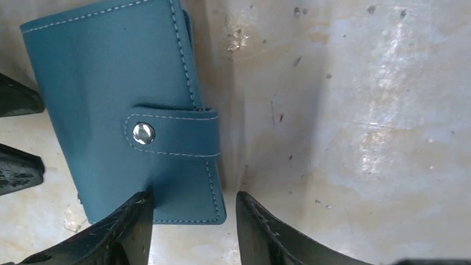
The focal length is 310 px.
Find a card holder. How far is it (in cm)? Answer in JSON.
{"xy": [110, 49], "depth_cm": 11.9}
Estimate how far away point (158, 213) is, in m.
0.15
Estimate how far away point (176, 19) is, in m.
0.11
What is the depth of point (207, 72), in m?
0.13
